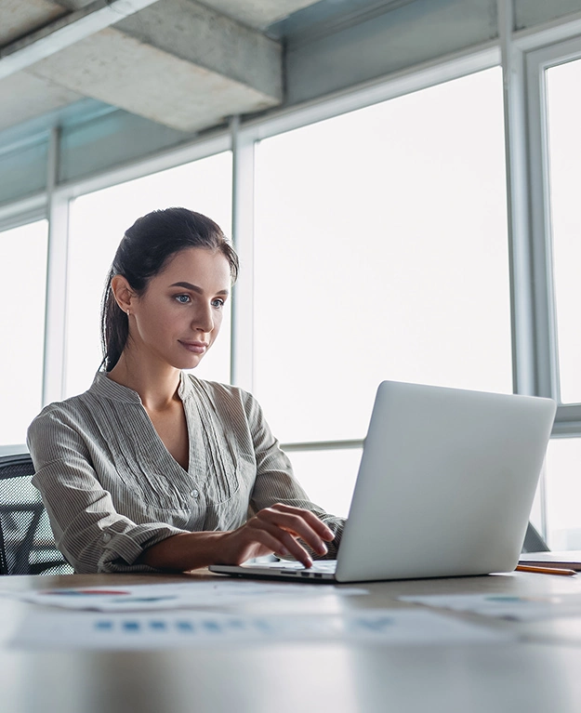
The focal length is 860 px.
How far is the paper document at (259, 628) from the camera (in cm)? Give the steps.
Edge pixels: (18, 628), (500, 631)
Physical size ≈ 34.0 cm
Apparent size = √((500 − 18)² + (631 − 628)²) = 482 px
Depth = focal length × physical size / apparent size = 860 × 34.0 / 482 = 60.7 cm
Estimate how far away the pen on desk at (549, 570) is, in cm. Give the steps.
Edge pixels: (515, 568), (576, 573)
Physical size ≈ 8.5 cm
Apparent size = √((576 − 515)² + (573 − 568)²) = 61 px
Depth = focal length × physical size / apparent size = 860 × 8.5 / 61 = 119.8 cm
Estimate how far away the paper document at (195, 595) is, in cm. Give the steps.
Edge pixels: (28, 602), (363, 588)
Physical size ≈ 32.9 cm
Apparent size = √((363 − 28)² + (602 − 588)²) = 335 px
Depth = focal length × physical size / apparent size = 860 × 32.9 / 335 = 84.5 cm
